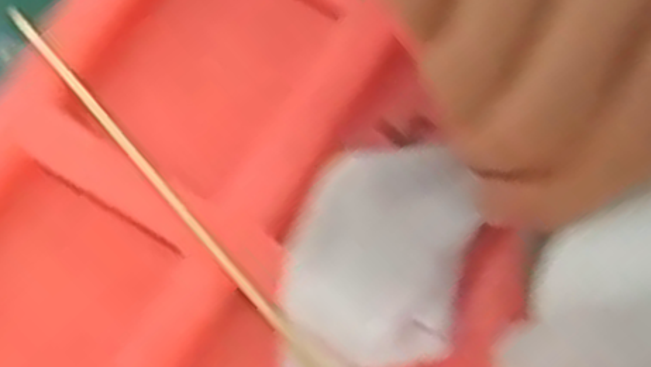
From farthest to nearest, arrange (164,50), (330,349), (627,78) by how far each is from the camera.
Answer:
(164,50) > (330,349) > (627,78)

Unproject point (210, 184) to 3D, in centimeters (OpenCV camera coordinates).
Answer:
(-3.0, 0.0, 28.7)

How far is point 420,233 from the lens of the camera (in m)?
0.278

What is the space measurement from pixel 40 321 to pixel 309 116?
0.286 feet

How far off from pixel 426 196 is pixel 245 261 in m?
0.050

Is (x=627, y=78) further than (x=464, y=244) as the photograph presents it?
No

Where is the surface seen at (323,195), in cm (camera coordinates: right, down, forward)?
(-0.1, 0.3, 28.3)

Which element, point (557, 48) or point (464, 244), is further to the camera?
point (464, 244)

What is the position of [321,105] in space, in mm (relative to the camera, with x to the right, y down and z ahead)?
(-1, -21, 290)

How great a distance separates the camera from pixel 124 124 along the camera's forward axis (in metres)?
0.294

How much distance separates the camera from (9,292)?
0.931ft

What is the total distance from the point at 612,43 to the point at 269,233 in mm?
115

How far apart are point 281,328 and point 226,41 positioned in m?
0.081

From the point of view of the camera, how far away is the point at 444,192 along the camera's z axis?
0.284 metres

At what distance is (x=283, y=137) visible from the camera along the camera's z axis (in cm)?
28.8

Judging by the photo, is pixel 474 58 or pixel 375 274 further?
pixel 375 274

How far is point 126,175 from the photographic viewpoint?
0.957 feet

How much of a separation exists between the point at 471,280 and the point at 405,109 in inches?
2.11

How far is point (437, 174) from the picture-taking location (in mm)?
286

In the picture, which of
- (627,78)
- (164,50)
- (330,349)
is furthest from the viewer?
(164,50)

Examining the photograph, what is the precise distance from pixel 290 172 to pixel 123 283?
0.171 feet

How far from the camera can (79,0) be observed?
11.90 inches

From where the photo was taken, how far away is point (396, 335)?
0.872ft
